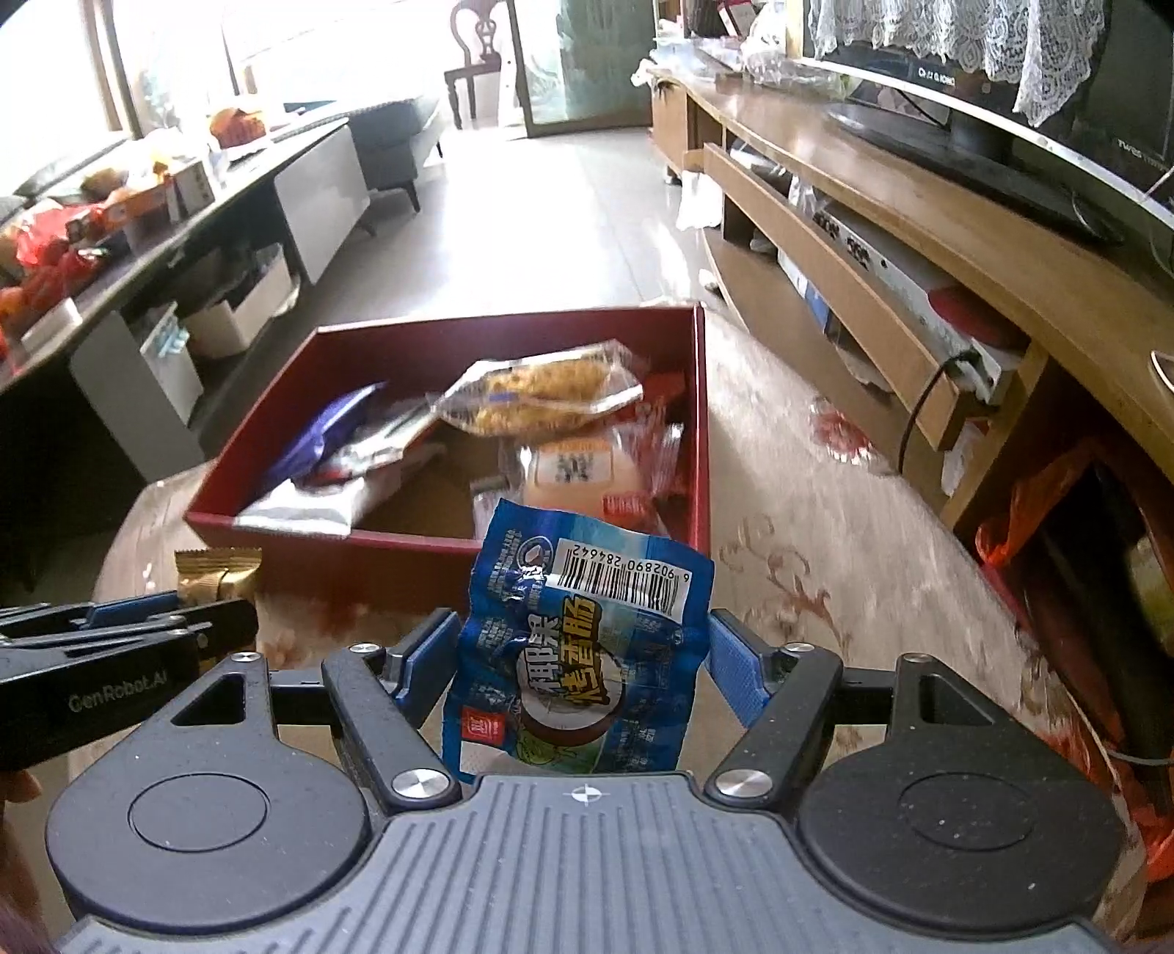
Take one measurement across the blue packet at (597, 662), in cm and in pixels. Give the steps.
True size: about 5.6 cm
Opposite edges: (460, 635), (694, 682)
Size in pixels = sqrt((694 - 460)^2 + (682 - 635)^2) = 239 px
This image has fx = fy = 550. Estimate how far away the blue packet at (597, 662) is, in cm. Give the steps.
Depth = focal length * true size / size in pixels = 550 * 5.6 / 239 = 12.9 cm
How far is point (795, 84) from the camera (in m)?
0.760
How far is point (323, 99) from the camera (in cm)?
168.1
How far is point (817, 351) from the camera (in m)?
0.627
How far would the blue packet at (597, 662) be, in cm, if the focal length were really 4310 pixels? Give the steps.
Depth = focal length * true size / size in pixels = 4310 * 5.6 / 239 = 101.0 cm
